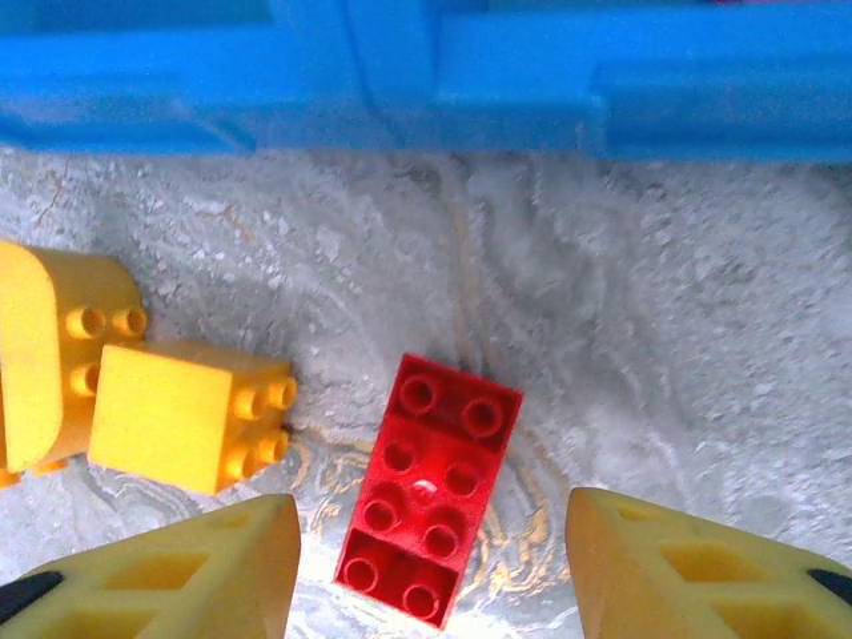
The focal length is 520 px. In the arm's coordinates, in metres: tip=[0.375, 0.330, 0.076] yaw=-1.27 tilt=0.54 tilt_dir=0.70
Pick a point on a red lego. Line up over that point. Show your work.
Red lego: at (439, 451)
Going straight down, the gripper lands at: (463, 474)
Gap right in the picture ≈ -0.006 m
Gap up in the picture ≈ 0.005 m
Picture right, in the arm's axes = (cos(yaw), sin(yaw)) = (cos(-1.27), sin(-1.27)) = (0.296, -0.955)
Picture up, in the arm's axes = (-sin(yaw), cos(yaw)) = (0.955, 0.296)
Move = gap right * picture right + gap up * picture up = -0.006 * (0.296, -0.955) + 0.005 * (0.955, 0.296) = (0.003, 0.007) m
New position = tip + move = (0.375, 0.330) + (0.003, 0.007) = (0.378, 0.337) m
Length of the move = sqrt(0.003^2 + 0.007^2) = 0.008 m
Lined up before moving (within 0.02 m)? 0.008 < 0.02, so yes
